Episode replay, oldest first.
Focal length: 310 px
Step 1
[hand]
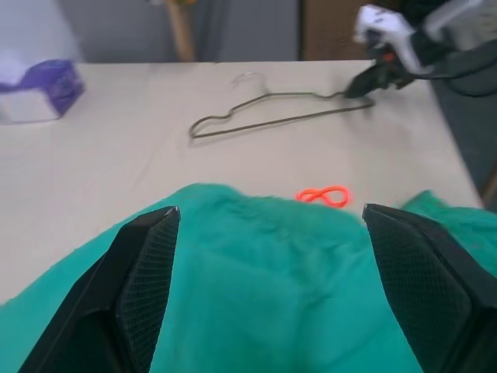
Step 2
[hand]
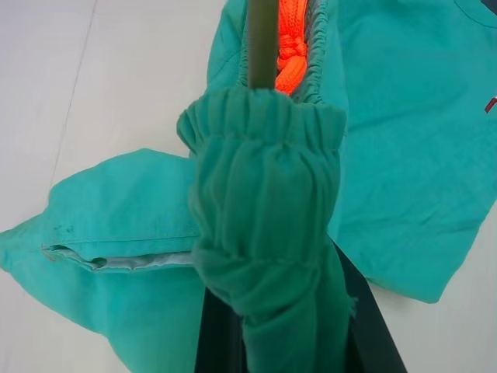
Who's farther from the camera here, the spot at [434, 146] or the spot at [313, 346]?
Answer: The spot at [434, 146]
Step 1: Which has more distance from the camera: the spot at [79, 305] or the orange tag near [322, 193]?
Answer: The orange tag near [322, 193]
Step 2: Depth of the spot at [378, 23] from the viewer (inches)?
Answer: Approximately 8.2 in
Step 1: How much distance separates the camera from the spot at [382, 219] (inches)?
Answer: Approximately 3.6 in
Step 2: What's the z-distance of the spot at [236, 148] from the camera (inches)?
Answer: Approximately 2.4 in
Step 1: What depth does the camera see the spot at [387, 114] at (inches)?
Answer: Approximately 17.1 in
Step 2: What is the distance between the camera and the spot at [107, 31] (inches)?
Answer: Approximately 12.0 in
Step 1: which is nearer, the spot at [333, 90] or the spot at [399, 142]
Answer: The spot at [399, 142]
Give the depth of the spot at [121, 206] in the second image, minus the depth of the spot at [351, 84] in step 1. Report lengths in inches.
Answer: -12.8 in
